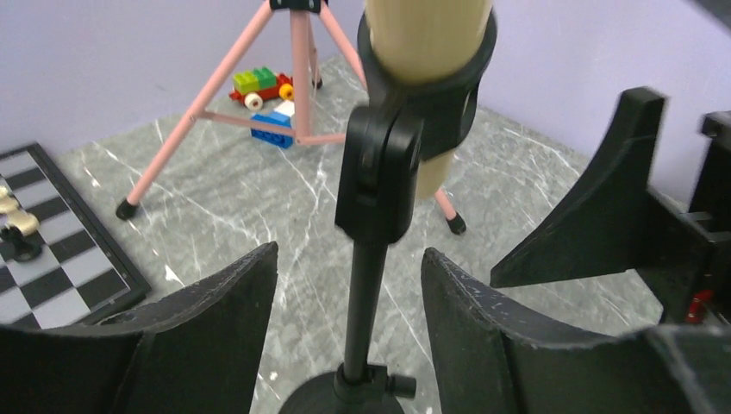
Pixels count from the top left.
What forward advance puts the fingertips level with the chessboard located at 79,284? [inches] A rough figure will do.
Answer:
3
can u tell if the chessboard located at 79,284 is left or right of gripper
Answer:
left
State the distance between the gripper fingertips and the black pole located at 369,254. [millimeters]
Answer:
30
